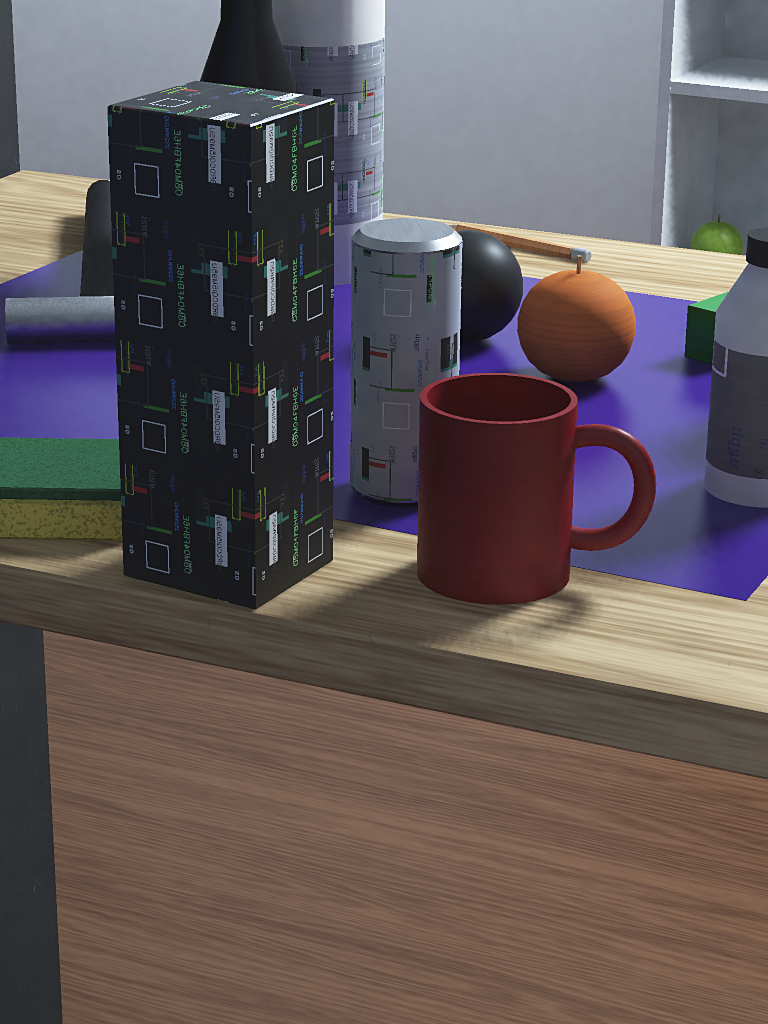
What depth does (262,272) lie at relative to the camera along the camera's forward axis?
0.94m

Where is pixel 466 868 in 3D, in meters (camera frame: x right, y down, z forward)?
(0.088, 0.380, 2.398)

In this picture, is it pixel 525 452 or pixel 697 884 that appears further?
pixel 697 884

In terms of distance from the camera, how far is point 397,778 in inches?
101.62

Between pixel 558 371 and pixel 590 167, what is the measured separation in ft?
10.17

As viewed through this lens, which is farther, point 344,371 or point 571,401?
point 344,371

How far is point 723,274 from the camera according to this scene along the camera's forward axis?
4.931ft

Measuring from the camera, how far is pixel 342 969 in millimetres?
2217

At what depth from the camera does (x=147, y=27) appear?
393.7cm

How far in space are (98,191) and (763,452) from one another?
2.157 ft

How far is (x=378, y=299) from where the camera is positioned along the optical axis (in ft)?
3.49

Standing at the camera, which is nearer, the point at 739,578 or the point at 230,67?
the point at 739,578

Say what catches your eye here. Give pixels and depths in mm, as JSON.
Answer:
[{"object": "can", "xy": [399, 347], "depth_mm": 1069}, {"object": "box", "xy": [224, 336], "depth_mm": 950}]

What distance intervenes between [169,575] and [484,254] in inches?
15.45

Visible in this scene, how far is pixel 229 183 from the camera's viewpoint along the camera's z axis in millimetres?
923

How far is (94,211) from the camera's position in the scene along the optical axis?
154.3cm

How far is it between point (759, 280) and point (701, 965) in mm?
1285

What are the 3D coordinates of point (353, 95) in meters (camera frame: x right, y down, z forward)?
(-0.019, -0.264, 1.426)
